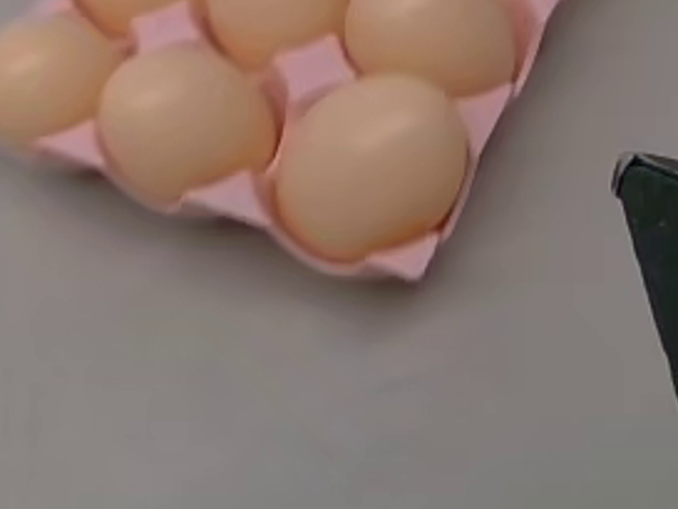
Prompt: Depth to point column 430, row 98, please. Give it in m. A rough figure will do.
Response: 0.22

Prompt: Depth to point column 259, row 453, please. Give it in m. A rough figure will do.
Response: 0.21

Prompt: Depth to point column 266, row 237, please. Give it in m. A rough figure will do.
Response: 0.25

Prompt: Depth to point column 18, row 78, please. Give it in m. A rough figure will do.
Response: 0.23

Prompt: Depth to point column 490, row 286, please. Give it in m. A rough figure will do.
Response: 0.24

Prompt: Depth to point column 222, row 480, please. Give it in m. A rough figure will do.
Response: 0.21

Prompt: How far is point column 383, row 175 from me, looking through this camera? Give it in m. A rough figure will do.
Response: 0.21

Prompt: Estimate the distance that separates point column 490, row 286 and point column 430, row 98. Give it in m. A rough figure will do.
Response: 0.05

